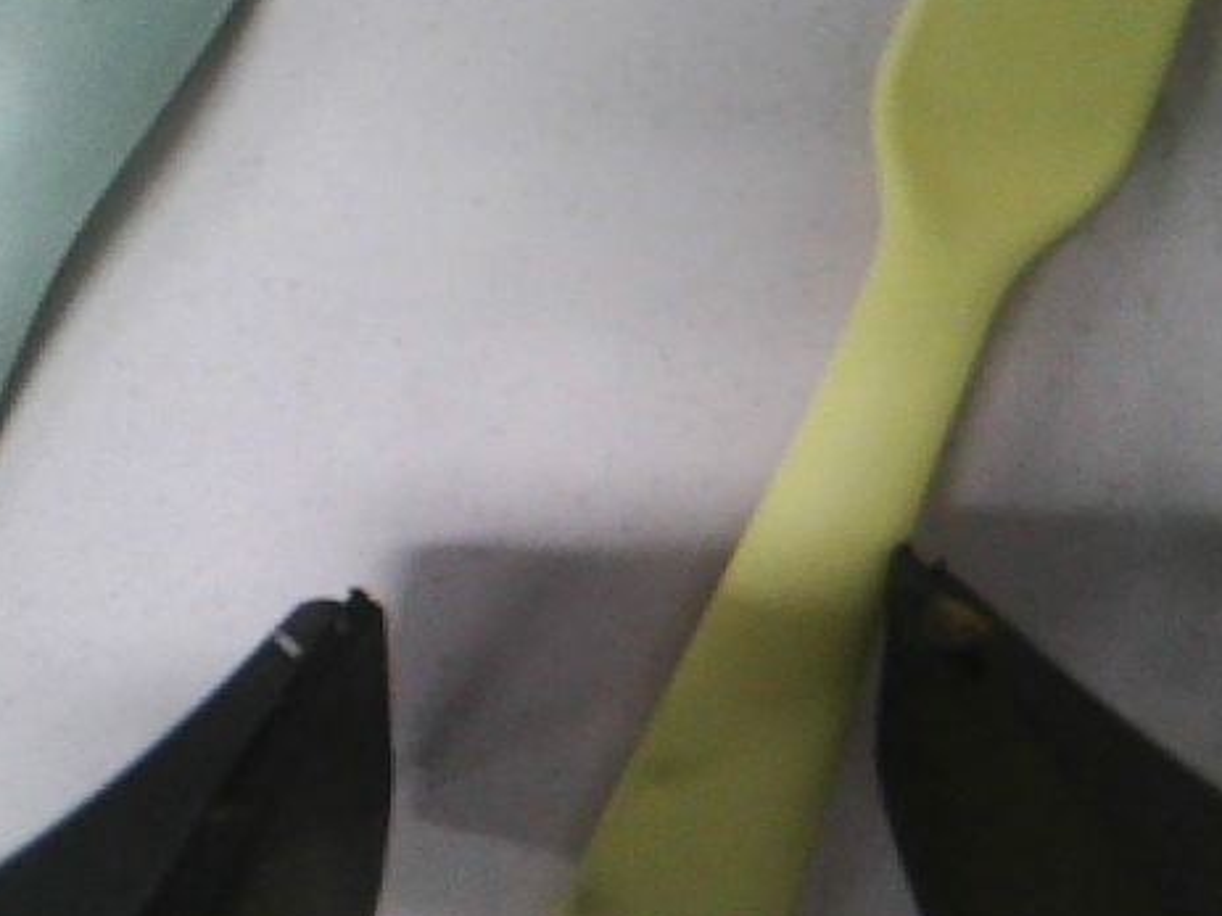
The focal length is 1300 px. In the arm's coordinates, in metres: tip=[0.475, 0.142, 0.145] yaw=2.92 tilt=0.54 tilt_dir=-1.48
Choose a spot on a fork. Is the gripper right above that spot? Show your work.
Fork: pixel (954, 230)
Going straight down, the gripper lands at: (650, 678)
Error right in the picture ~ 0.031 m
Error up in the picture ~ 0.042 m
Picture right, in the arm's axes = (cos(yaw), sin(yaw)) = (cos(2.92), sin(2.92)) = (-0.976, 0.220)
Picture up, in the arm's axes = (-sin(yaw), cos(yaw)) = (-0.220, -0.976)
Move = error right * picture right + error up * picture up = 0.031 * (-0.976, 0.220) + 0.042 * (-0.220, -0.976) = (-0.039, -0.034) m
New position = tip + move = (0.475, 0.142) + (-0.039, -0.034) = (0.436, 0.108) m
Length of the move = sqrt((-0.039)**2 + (-0.034)**2) = 0.052 m
Lined up (within 0.02 m)? 0.052 >= 0.02, so no
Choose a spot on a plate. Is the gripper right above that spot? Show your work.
Plate: pixel (537, 128)
Going straight down, the gripper lands at: (650, 678)
Error right in the picture ~ -0.012 m
Error up in the picture ~ 0.057 m
Picture right, in the arm's axes = (cos(yaw), sin(yaw)) = (cos(2.92), sin(2.92)) = (-0.976, 0.220)
Picture up, in the arm's axes = (-sin(yaw), cos(yaw)) = (-0.220, -0.976)
Move = error right * picture right + error up * picture up = -0.012 * (-0.976, 0.220) + 0.057 * (-0.220, -0.976) = (-0.001, -0.058) m
New position = tip + move = (0.475, 0.142) + (-0.001, -0.058) = (0.474, 0.084) m
Length of the move = sqrt((-0.001)**2 + (-0.058)**2) = 0.058 m
Lined up (within 0.02 m)? 0.058 >= 0.02, so no
